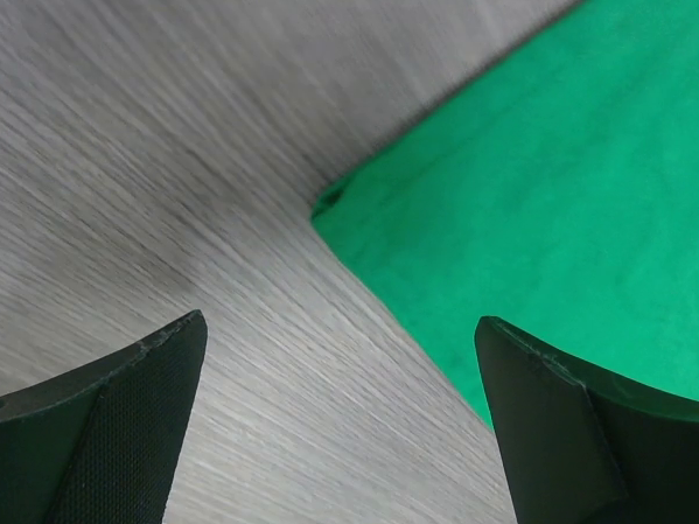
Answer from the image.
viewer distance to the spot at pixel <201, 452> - 7.7 inches
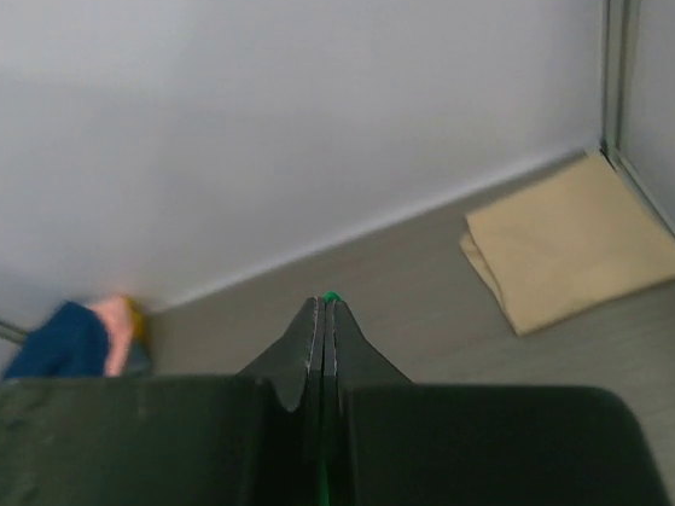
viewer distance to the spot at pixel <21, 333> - 39.1 inches
